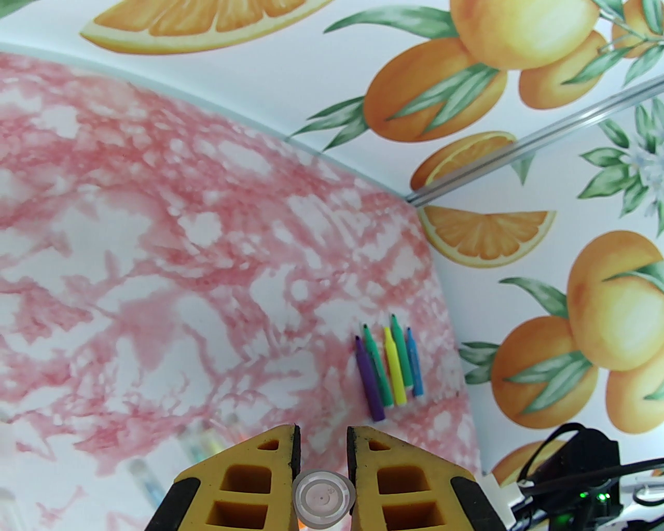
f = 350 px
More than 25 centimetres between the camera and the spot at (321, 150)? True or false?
true

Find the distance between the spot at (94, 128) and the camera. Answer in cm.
around 25.7 centimetres

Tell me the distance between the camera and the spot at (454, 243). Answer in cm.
around 80.7 centimetres

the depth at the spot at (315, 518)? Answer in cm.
around 6.2 centimetres

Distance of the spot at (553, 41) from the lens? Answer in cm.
around 37.9 centimetres

